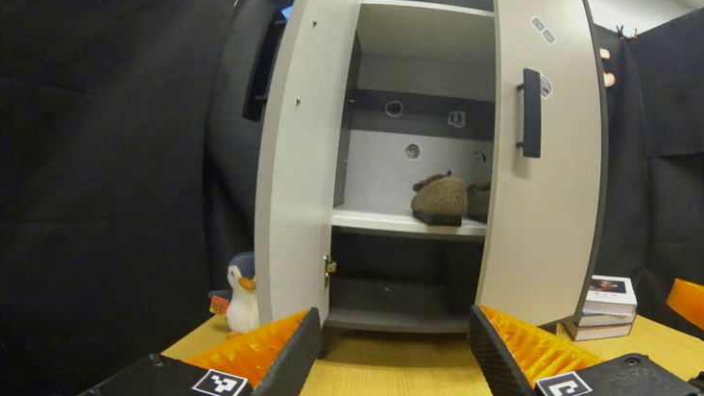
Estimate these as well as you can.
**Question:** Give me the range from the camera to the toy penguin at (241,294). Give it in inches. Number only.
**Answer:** 23

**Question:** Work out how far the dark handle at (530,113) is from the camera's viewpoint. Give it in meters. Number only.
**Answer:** 0.36

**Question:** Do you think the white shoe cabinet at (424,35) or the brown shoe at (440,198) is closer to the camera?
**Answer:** brown shoe

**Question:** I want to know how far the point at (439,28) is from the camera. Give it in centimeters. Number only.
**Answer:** 53

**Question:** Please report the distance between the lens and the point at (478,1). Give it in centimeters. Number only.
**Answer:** 54

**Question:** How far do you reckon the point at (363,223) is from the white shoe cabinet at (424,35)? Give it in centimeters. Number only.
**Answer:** 48

